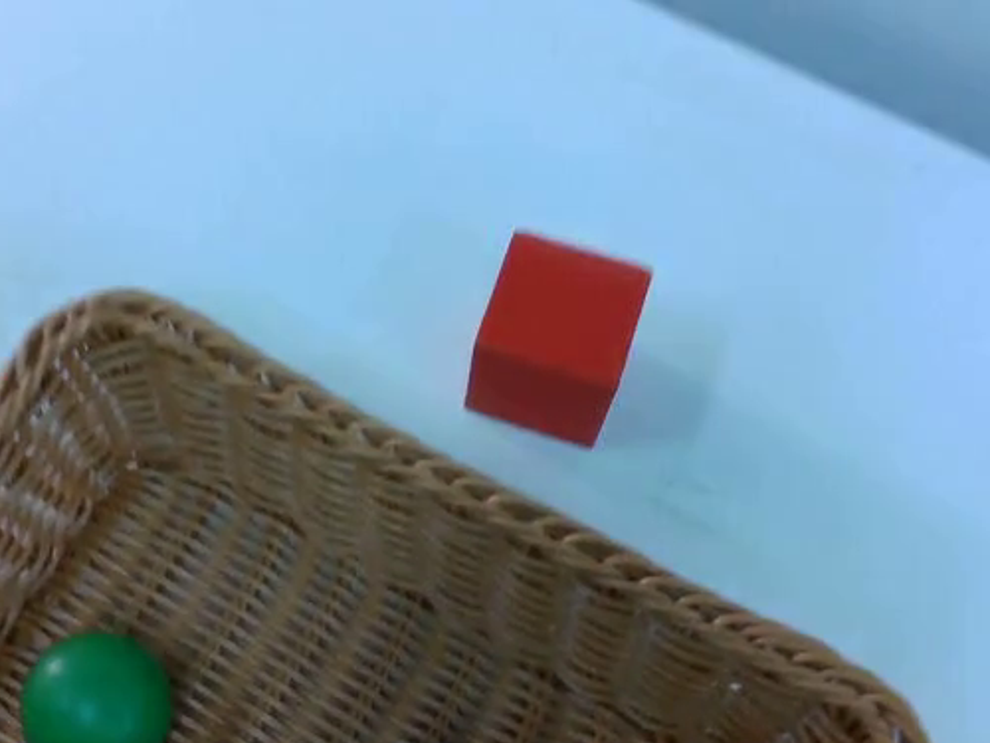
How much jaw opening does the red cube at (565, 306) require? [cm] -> ~4.8 cm.
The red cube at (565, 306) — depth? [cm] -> ~40.0 cm.
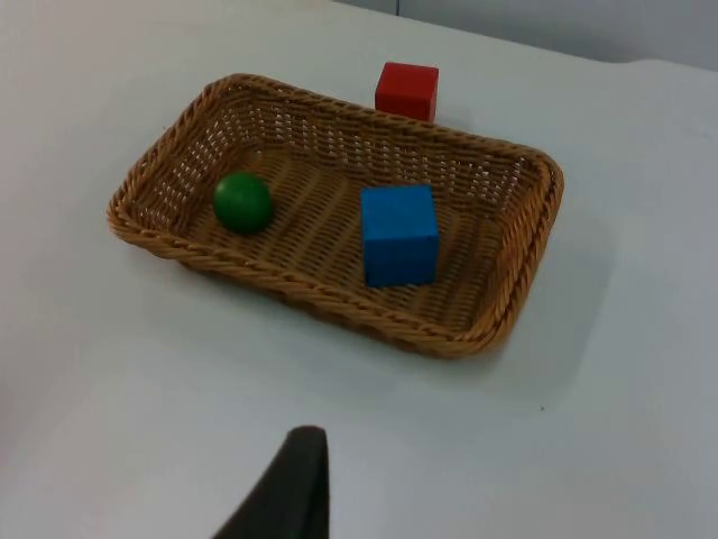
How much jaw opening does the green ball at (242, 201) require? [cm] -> ~4.4 cm.
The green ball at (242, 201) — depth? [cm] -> ~51.5 cm.
